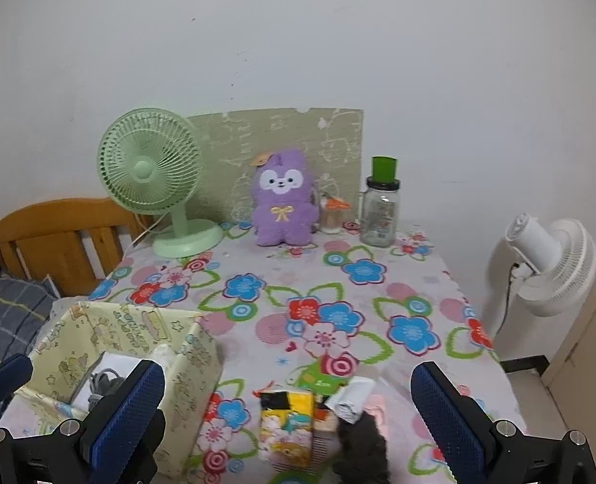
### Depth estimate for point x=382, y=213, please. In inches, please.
23.3 in.

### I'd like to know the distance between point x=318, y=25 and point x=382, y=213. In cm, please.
45.5 cm.

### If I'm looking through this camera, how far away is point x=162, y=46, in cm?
56.2 cm.

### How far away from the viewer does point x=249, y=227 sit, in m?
0.727 m.

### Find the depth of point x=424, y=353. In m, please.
0.354 m.

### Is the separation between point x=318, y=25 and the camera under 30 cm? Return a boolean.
False

